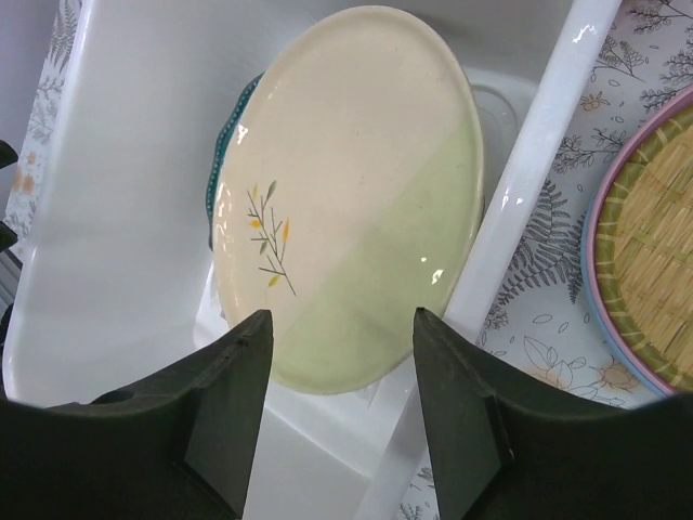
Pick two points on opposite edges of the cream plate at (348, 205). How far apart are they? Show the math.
True span ≈ 18.5 cm
Opposite edges: (276, 380), (420, 20)
Span in the image = √((420 − 276)² + (380 − 20)²) = 388 px
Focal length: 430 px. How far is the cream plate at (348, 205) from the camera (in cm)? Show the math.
Distance from the camera = focal length × true span ÷ span in the image = 430 × 18.5 ÷ 388 = 20.5 cm
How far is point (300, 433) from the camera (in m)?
0.346
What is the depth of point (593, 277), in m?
0.242
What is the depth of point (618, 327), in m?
0.237
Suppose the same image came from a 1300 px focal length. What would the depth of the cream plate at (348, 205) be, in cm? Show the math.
Distance from the camera = focal length × true span ÷ span in the image = 1300 × 18.5 ÷ 388 = 62.0 cm
